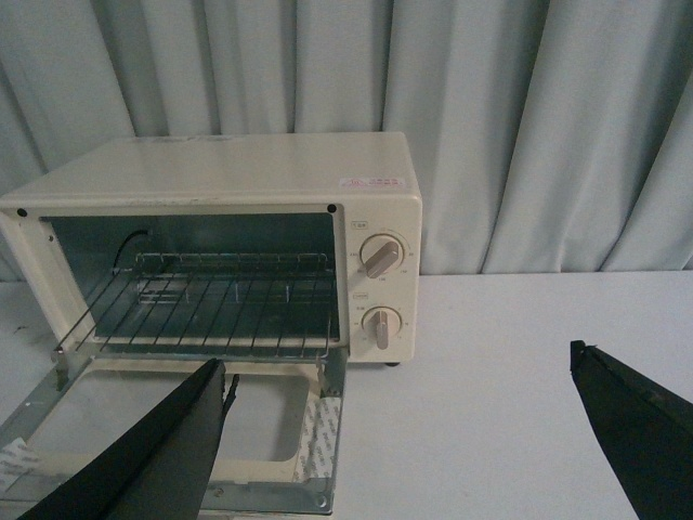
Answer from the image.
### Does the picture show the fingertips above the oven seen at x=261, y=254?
No.

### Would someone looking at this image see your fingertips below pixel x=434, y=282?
Yes.

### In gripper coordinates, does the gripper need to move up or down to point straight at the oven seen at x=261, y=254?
You'd move down.

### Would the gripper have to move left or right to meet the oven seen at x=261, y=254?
From what I can see, left.

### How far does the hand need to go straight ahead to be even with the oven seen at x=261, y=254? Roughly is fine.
38 cm forward.

